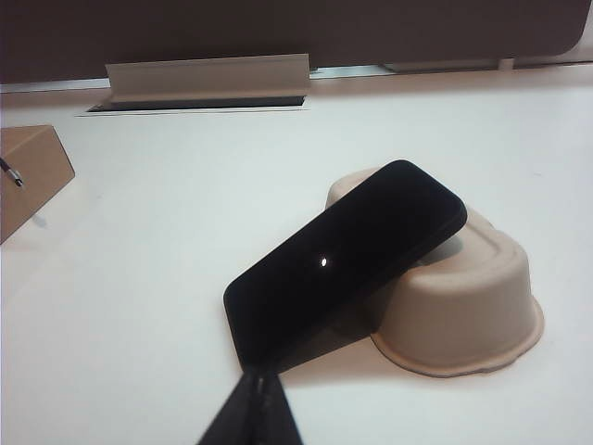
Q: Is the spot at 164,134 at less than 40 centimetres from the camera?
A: no
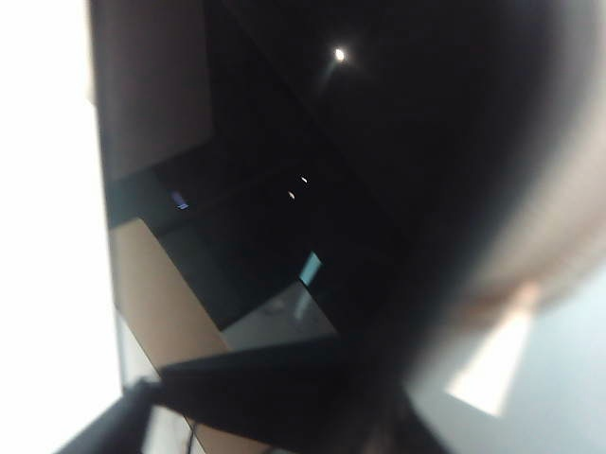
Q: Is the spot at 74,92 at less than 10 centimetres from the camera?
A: no
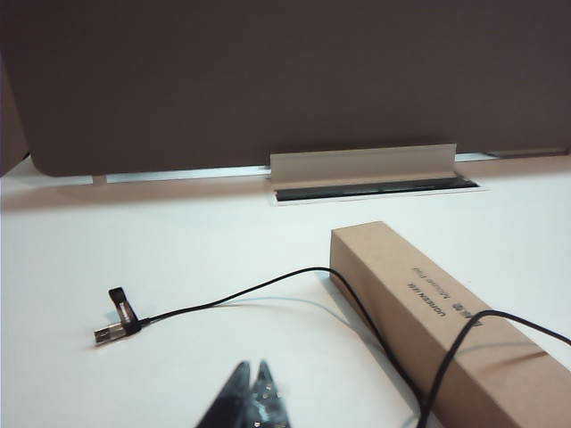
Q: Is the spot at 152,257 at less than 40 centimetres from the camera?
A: no
